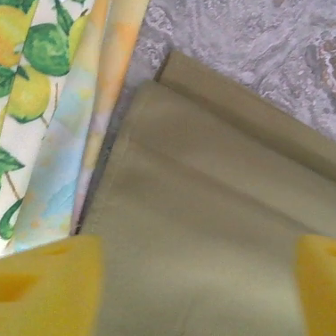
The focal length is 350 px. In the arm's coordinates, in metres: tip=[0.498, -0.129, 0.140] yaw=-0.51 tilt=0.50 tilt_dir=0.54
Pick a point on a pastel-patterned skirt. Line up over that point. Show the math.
Pastel-patterned skirt: at (94, 77)
Going straight down, the gripper lands at: (147, 182)
Error right in the image ≈ -0.027 m
Error up in the image ≈ 0.057 m
Image right, in the arm's axes = (cos(yaw), sin(yaw)) = (cos(-0.51), sin(-0.51)) = (0.873, -0.488)
Image up, in the arm's axes = (-sin(yaw), cos(yaw)) = (0.488, 0.873)
Move = error right * image right + error up * image up = -0.027 * (0.873, -0.488) + 0.057 * (0.488, 0.873) = (0.004, 0.063) m
Target = tip + move = (0.498, -0.129) + (0.004, 0.063) = (0.502, -0.066) m
Distance to move = sqrt(0.004^2 + 0.063^2) = 0.063 m
Lined up before the move (within 0.02 m)? 0.063 >= 0.02, so no
